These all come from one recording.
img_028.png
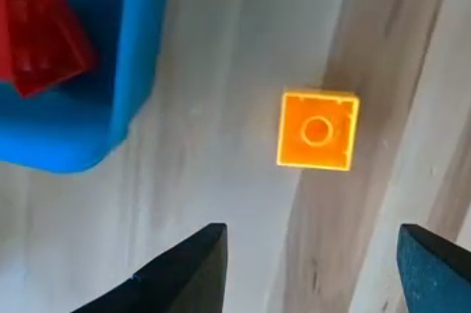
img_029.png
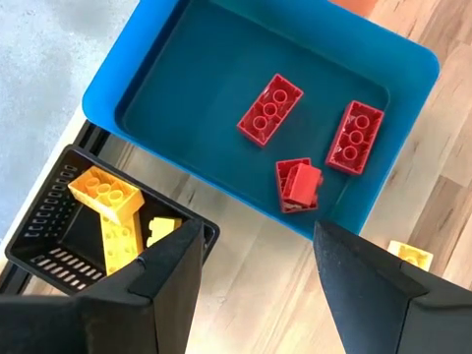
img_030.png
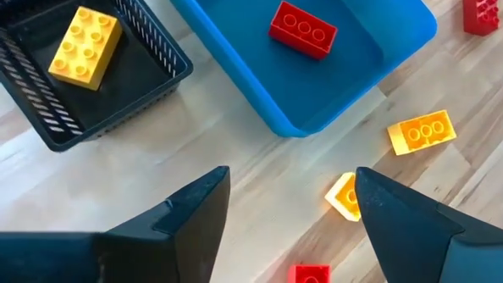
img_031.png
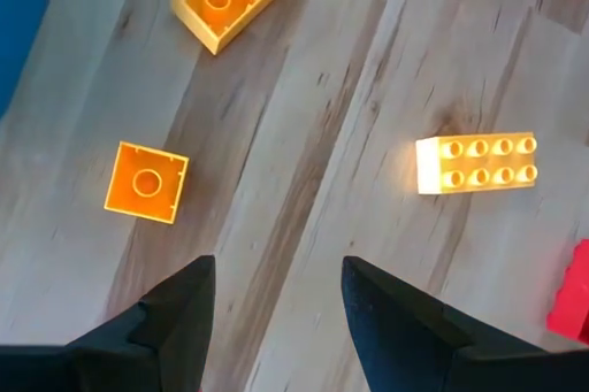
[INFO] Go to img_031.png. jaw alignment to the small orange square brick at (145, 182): Left: 6.0 cm, then up: 0.8 cm.
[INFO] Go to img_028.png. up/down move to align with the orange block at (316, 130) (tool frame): Up: 0.6 cm.
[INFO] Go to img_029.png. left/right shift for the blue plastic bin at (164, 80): Left: 8.5 cm.
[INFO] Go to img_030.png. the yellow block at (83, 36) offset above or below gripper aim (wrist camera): Up: 5.4 cm.
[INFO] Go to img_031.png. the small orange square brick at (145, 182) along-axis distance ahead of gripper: 7.3 cm.
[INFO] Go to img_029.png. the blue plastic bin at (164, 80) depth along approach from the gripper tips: 25.3 cm.
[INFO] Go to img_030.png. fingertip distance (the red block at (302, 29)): 21.8 cm.
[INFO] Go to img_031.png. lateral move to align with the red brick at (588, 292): Right: 19.8 cm.
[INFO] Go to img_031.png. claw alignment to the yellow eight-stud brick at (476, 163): Right: 11.7 cm, then up: 0.9 cm.
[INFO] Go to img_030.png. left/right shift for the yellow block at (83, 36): Left: 17.2 cm.
